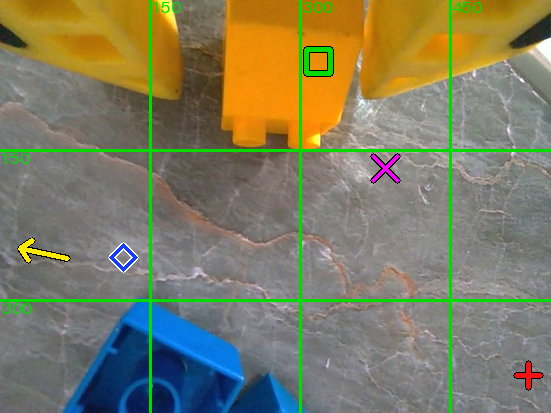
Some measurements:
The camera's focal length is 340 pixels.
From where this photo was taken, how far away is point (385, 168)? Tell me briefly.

Point (385, 168) lies at roughly 0.110 metres from the camera.

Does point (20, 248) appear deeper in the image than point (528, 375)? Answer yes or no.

no

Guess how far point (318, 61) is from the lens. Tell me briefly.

The camera sees point (318, 61) at a depth of 0.080 metres.

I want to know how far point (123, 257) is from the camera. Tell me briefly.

The distance from the camera to point (123, 257) is 0.095 metres.

